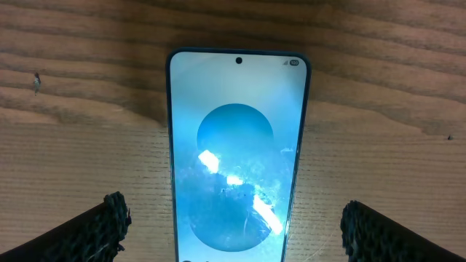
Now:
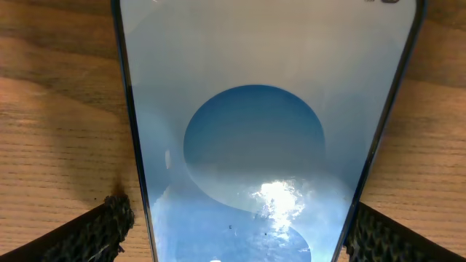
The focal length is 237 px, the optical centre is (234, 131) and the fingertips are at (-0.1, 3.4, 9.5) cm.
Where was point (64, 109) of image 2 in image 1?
[130, 119]
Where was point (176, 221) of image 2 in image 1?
[190, 187]
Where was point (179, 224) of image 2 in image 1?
[192, 189]
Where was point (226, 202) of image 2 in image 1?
[220, 172]
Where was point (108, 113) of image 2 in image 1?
[156, 121]
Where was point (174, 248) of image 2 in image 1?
[188, 208]
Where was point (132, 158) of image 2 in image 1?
[168, 147]
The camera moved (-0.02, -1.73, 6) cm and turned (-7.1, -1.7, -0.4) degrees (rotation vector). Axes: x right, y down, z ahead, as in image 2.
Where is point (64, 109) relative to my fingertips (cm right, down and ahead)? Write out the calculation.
Same point in image 1: (130, 119)
Lens distortion: small
Without the rotation = (130, 119) rotated by (7.1, 1.7, 0.4) degrees = (137, 89)
Disparity in x = 137 - 64 = 73 px
Pixels from centre = 137 - 234 = -97 px
Depth = (focal length · move right - pixels from centre · move ahead) / disparity = (237 · (-0.02) - (-97) · 6) / 73 = (-4.74 - (-582)) / 73 = 577.26 / 73 = 7.9 cm
Right of the camera = (x - centre x) · depth / focal length = (64 - 234) · 7.9 / 237 = -5.7 cm
Down from the camera = (y - centre y) · depth / focal length = (109 - 131) · 7.9 / 237 = -0.7 cm
Offset = (right, down, depth) - fingertips = (-5.7, -0.7, 7.9) - (-0.1, 3.4, 9.5) = (-5.6, -4.1, -1.6) cm
Would closing now pinch that exact spot? no
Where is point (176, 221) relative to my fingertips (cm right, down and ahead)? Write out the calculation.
Same point in image 1: (190, 187)
Lens distortion: small
Without the rotation = (190, 187) rotated by (7.1, 1.7, 0.4) degrees = (198, 156)
Disparity in y = 156 - 221 = -65 px
Pixels from centre = 156 - 131 = 25 px
Depth = (focal length · move down - pixels from centre · move ahead) / disparity = (237 · (-1.73) - 25 · 6) / (-65) = (-410.01 - 150) / (-65) = -560.01 / (-65) = 8.6 cm
Right of the camera = (x - centre x) · depth / focal length = (176 - 234) · 8.6 / 237 = -2.1 cm
Down from the camera = (y - centre y) · depth / focal length = (221 - 131) · 8.6 / 237 = 3.3 cm
Offset = (right, down, depth) - fingertips = (-2.1, 3.3, 8.6) - (-0.1, 3.4, 9.5) = (-2.0, -0.1, -0.9) cm
Would closing now pinch that exact spot? maybe
